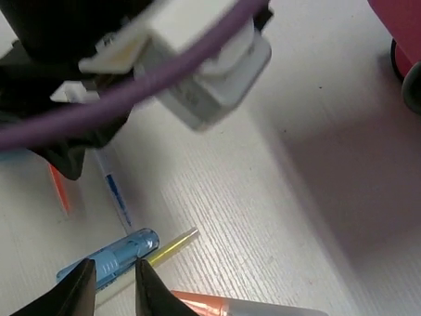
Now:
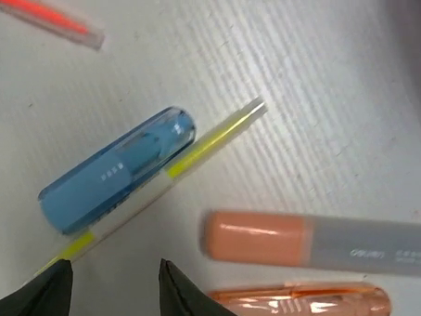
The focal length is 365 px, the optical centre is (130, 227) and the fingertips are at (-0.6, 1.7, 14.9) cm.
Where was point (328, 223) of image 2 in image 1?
[238, 302]
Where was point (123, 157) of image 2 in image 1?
[115, 253]
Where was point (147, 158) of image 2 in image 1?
[130, 255]
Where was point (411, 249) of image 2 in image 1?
out of view
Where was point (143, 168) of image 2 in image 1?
[126, 261]
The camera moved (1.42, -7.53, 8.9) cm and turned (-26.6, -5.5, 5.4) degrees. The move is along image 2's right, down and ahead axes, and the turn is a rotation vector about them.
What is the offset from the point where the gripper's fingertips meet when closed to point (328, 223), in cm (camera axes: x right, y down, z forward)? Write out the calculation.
Match in image 1: (238, 302)
Lens distortion: small
Without the rotation = (238, 302) rotated by (26.6, 5.5, -5.4) degrees = (279, 116)
Parallax in y = 116 - 223 = -107 px
Pixels from centre = 116 - 227 = -111 px
Depth = (focal length * move down - pixels from centre * move ahead) / parallax = (365 * (-7.53) - (-111) * 8.9) / (-107) = (-2748.45 - (-987.9)) / (-107) = -1760.55 / (-107) = 16.5 cm
Right of the camera = (x - centre x) * depth / focal length = (328 - 130) * 16.5 / 365 = 9.0 cm
Down from the camera = (y - centre y) * depth / focal length = (223 - 227) * 16.5 / 365 = -0.2 cm
From the fingertips = (right, down, depth) - fingertips = (9.0, -0.2, 16.5) - (-0.6, 1.7, 14.9) = (9.6, -1.9, 1.6) cm
Between the fingers? no
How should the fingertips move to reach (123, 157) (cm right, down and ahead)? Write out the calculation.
Match in image 1: (115, 253)
Lens distortion: small
Without the rotation = (115, 253) rotated by (26.6, 5.5, -5.4) degrees = (145, 75)
Parallax in y = 75 - 157 = -82 px
Pixels from centre = 75 - 227 = -152 px
Depth = (focal length * move down - pixels from centre * move ahead) / parallax = (365 * (-7.53) - (-152) * 8.9) / (-82) = (-2748.45 - (-1352.8)) / (-82) = -1395.65 / (-82) = 17.0 cm
Right of the camera = (x - centre x) * depth / focal length = (123 - 130) * 17.0 / 365 = -0.3 cm
Down from the camera = (y - centre y) * depth / focal length = (157 - 227) * 17.0 / 365 = -3.3 cm
From the fingertips = (right, down, depth) - fingertips = (-0.3, -3.3, 17.0) - (-0.6, 1.7, 14.9) = (0.3, -5.0, 2.1) cm
Between the fingers? no
